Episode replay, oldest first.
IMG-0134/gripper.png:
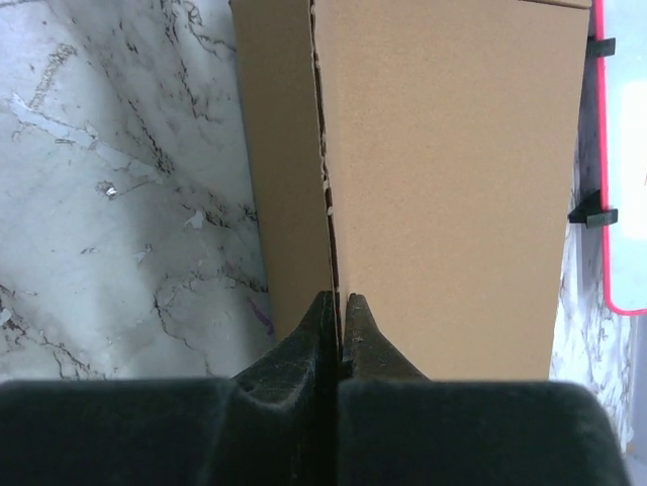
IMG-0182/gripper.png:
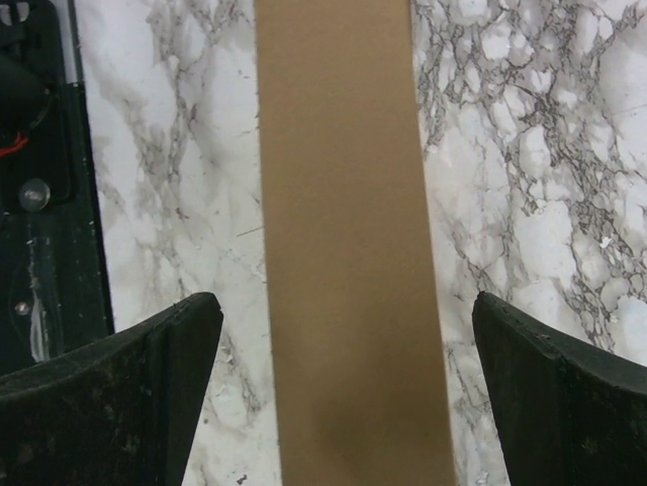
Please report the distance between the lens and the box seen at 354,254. 155 millimetres
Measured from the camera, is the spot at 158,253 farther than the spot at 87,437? yes
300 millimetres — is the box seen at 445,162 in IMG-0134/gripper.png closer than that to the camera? yes
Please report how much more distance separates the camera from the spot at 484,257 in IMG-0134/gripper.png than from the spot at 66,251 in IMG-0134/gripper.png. 46 millimetres
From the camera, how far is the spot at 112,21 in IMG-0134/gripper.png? 170 millimetres
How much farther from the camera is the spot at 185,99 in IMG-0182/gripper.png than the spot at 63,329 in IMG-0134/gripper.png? 216 millimetres
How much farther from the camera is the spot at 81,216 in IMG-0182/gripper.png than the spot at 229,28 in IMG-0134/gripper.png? 214 millimetres
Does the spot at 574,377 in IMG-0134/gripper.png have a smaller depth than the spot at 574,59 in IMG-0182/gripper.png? no
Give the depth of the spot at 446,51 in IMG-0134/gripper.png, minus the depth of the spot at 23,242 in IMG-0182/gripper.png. -240 millimetres
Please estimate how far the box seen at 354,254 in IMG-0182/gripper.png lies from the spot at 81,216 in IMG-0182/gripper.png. 340 millimetres
